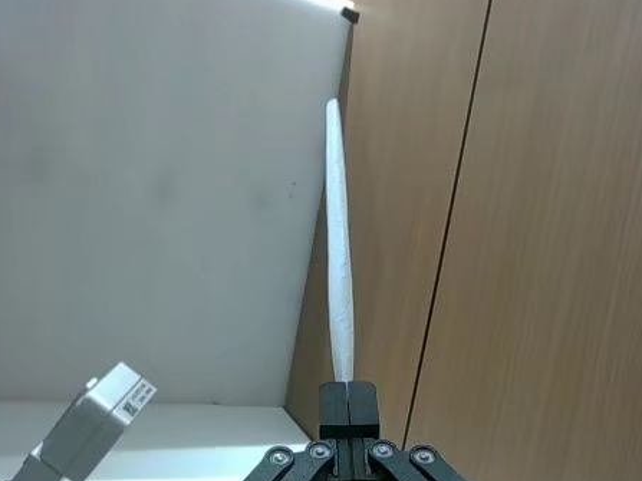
Can you tell me whether the thin white straw near (339, 240) or the surface at (533, 66) is closer to the camera? Use a full sentence. Answer: Out of the thin white straw near (339, 240) and the surface at (533, 66), closest to the camera is the thin white straw near (339, 240).
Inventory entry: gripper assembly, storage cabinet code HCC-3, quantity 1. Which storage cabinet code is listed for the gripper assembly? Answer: HCC-3
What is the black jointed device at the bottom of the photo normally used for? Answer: Gripping and holding objects
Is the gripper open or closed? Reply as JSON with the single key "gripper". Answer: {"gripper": "closed"}
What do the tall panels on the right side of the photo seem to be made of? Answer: They seem to be made of wood or a wood-look laminate.
